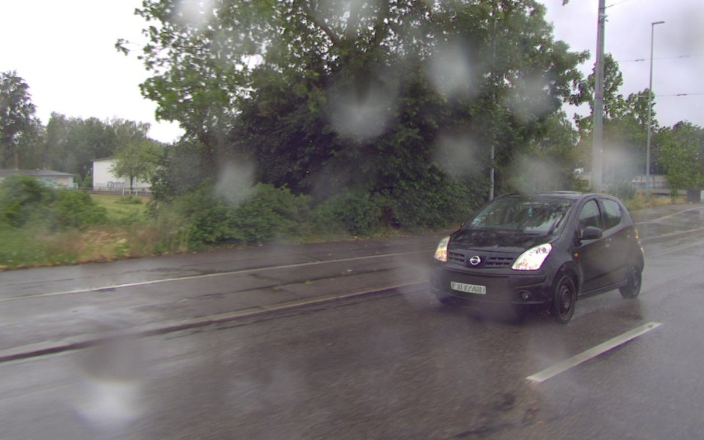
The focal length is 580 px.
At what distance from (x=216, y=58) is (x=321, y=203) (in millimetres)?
5447

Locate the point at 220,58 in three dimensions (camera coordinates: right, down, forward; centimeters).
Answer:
(-248, -294, 1064)

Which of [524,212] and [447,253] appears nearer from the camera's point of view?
[447,253]

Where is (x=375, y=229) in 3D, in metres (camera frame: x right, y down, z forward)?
(0.60, 0.22, 15.72)

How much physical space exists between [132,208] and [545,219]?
1028 cm

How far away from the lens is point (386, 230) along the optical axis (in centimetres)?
1581

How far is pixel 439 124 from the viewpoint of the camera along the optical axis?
16.9 meters

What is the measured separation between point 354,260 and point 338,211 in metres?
4.32

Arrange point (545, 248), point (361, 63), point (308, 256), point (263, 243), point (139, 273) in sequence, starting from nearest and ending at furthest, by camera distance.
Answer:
point (545, 248)
point (139, 273)
point (308, 256)
point (263, 243)
point (361, 63)

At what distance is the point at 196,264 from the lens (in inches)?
381

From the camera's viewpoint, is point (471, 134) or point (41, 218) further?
point (471, 134)

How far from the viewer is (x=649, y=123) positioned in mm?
46396

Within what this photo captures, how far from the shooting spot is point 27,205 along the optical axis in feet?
38.1

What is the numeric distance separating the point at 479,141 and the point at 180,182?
9958 millimetres

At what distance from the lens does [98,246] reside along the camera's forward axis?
30.9 ft

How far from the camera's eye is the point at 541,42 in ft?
73.6

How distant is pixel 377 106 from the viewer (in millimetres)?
15204

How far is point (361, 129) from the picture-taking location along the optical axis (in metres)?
14.8

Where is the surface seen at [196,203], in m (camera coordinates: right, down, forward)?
(-3.29, -0.32, 11.96)

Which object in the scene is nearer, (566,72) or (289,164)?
(289,164)

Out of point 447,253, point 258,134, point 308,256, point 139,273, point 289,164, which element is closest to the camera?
point 447,253

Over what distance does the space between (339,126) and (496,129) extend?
7020 mm

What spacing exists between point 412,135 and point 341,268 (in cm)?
666
